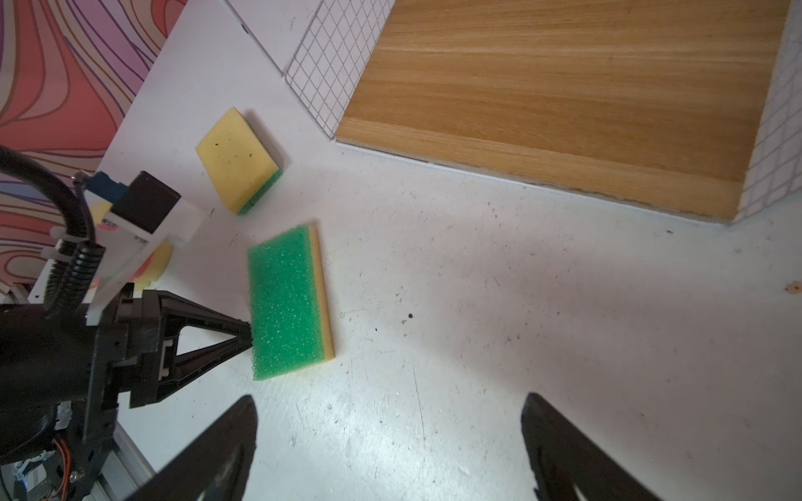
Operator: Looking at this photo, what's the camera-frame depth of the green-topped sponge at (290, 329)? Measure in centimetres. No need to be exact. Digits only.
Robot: 25
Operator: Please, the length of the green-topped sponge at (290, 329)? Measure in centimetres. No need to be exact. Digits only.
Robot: 12
